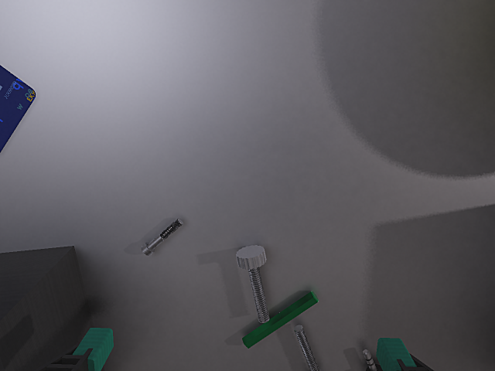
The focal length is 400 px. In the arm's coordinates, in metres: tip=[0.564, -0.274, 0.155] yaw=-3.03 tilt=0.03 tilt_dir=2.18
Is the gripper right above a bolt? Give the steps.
Bolt: pixel (252, 263)
Spot straight below the gripper: (245, 257)
Offset right in the picture ≈ 0.003 m
Offset up in the picture ≈ 0.005 m
Picture right, in the arm's axes = (cos(yaw), sin(yaw)) = (cos(-3.03), sin(-3.03)) = (-0.994, -0.111)
Picture up, in the arm's axes = (-sin(yaw), cos(yaw)) = (0.111, -0.994)
Move = offset right × picture right + offset up × picture up = 0.003 × (-0.994, -0.111) + 0.005 × (0.111, -0.994) = (-0.002, -0.005) m
Goal = tip + move = (0.564, -0.274) + (-0.002, -0.005) = (0.562, -0.279) m
Distance to move = √((-0.002)² + (-0.005)²) = 0.005 m
Lined up (within 0.02 m)? 0.005 < 0.02, so yes
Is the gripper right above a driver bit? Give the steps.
Driver bit: pixel (280, 319)
Spot straight below the gripper: (245, 257)
Offset right in the picture ≈ 0.019 m
Offset up in the picture ≈ -0.031 m
Picture right, in the arm's axes = (cos(yaw), sin(yaw)) = (cos(-3.03), sin(-3.03)) = (-0.994, -0.111)
Picture up, in the arm's axes = (-sin(yaw), cos(yaw)) = (0.111, -0.994)
Move = offset right × picture right + offset up × picture up = 0.019 × (-0.994, -0.111) + (-0.031) × (0.111, -0.994) = (-0.022, 0.029) m
Goal = tip + move = (0.564, -0.274) + (-0.022, 0.029) = (0.542, -0.245) m
Distance to move = √((-0.022)² + 0.029²) = 0.036 m
Lined up (within 0.02 m)? 0.036 ≥ 0.02, so no
